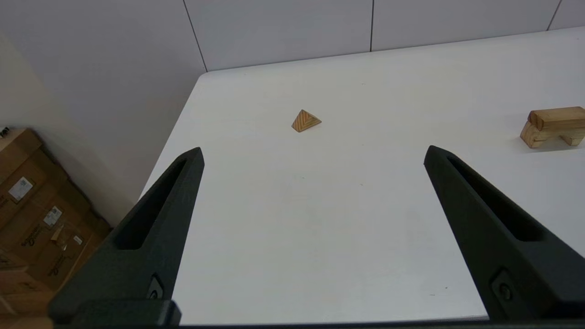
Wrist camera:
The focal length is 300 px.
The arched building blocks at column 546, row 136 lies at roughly 38.5 cm from the camera.
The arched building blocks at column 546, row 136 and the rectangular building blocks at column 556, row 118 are 2.6 cm apart.
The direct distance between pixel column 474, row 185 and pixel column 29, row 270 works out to 118.8 cm.
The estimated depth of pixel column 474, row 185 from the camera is 9.9 cm.
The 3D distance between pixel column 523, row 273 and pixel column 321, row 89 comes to 54.7 cm.
